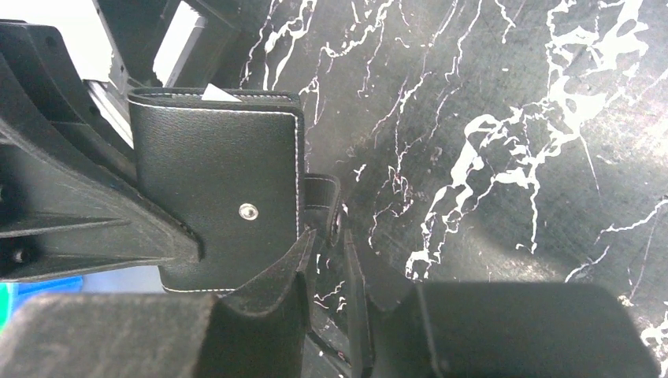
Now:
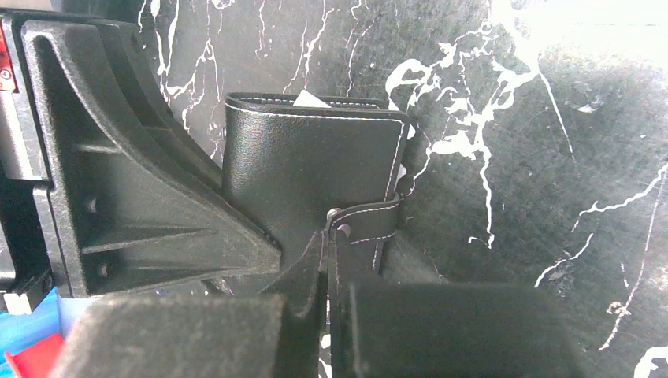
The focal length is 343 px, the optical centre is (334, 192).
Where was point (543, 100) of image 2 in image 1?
[581, 153]
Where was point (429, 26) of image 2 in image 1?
[504, 94]
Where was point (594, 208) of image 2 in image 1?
[611, 228]
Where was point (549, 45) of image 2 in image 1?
[588, 118]
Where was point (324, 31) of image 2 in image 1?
[420, 85]
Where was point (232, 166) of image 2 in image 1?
moved
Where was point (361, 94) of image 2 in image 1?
[444, 133]
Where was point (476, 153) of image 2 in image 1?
[529, 184]
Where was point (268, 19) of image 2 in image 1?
[374, 70]
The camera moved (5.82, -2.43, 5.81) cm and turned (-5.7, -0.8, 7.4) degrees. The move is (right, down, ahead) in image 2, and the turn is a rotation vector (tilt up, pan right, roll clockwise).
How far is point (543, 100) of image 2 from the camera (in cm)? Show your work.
In image 1: (581, 153)
Lens distortion: small
With the camera's turn undone = (581, 153) rotated by (5.7, 0.8, -7.4) degrees = (584, 84)
Parallax in x = 584 - 543 = 41 px
Pixels from centre = 584 - 334 = 250 px
Depth = (focal length × move right - pixels from centre × move ahead) / parallax = (343 × 5.82 - 250 × 5.81) / 41 = (1996.26 - 1452.5) / 41 = 543.76 / 41 = 13.3 cm
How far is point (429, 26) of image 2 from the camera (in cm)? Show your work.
In image 1: (504, 94)
Lens distortion: small
With the camera's turn undone = (504, 94) rotated by (5.7, 0.8, -7.4) degrees = (500, 32)
Parallax in x = 500 - 429 = 71 px
Pixels from centre = 500 - 334 = 166 px
Depth = (focal length × move right - pixels from centre × move ahead) / parallax = (343 × 5.82 - 166 × 5.81) / 71 = (1996.26 - 964.46) / 71 = 1031.8 / 71 = 14.5 cm
